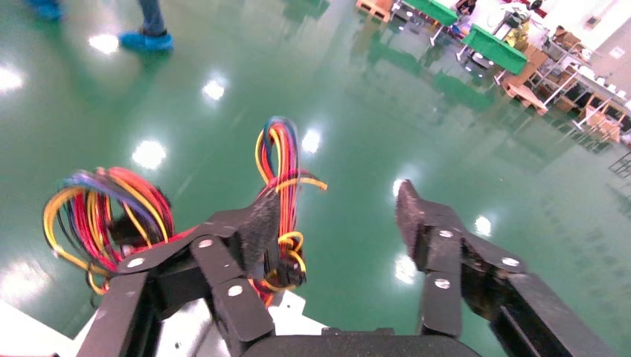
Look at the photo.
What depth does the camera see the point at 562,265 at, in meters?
2.24
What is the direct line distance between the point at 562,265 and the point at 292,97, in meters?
2.23
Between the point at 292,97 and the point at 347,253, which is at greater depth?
point at 292,97
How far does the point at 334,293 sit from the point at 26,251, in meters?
1.11
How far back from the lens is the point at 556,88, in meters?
5.31
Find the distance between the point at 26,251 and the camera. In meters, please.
1.05
